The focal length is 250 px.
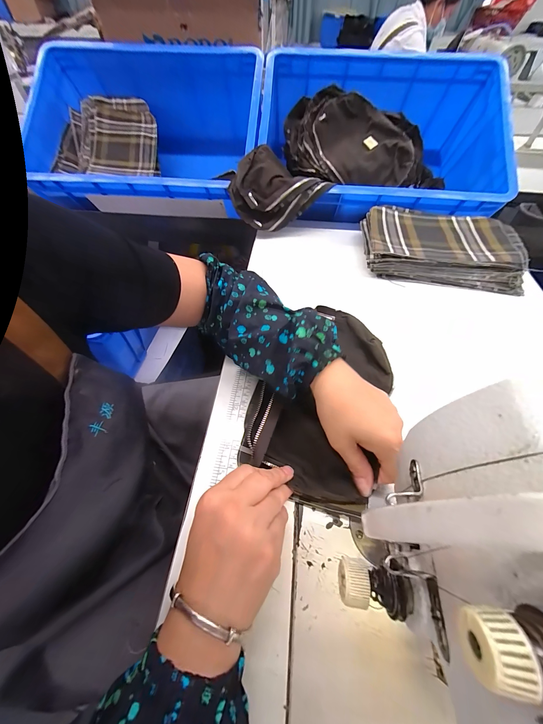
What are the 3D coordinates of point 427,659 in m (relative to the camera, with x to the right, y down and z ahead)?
(0.124, 0.236, 0.198)

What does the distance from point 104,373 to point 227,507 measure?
210mm

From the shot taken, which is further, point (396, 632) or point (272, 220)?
point (272, 220)

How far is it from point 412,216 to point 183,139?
0.658 m

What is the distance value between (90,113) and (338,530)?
99.4 centimetres

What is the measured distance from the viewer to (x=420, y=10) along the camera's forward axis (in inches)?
48.84

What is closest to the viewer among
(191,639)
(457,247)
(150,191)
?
(191,639)

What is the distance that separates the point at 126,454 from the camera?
12.74 inches

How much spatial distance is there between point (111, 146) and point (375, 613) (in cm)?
97.3

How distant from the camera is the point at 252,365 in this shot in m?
0.285

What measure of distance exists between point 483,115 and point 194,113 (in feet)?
2.242

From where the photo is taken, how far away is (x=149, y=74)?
587mm

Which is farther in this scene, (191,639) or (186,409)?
(186,409)

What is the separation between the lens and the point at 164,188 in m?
0.525

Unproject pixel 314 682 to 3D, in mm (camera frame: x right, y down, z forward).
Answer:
(32, 244, 189)

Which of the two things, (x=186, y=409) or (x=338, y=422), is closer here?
(x=338, y=422)

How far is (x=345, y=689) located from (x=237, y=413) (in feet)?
0.797

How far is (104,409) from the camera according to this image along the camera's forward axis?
287 mm

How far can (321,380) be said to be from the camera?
0.807 ft

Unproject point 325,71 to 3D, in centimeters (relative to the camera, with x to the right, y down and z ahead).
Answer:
(12.4, -66.6, 56.9)

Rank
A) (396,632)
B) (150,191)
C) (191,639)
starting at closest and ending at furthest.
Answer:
(191,639), (396,632), (150,191)

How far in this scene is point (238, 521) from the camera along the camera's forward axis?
0.599 ft

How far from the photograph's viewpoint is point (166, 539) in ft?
1.321
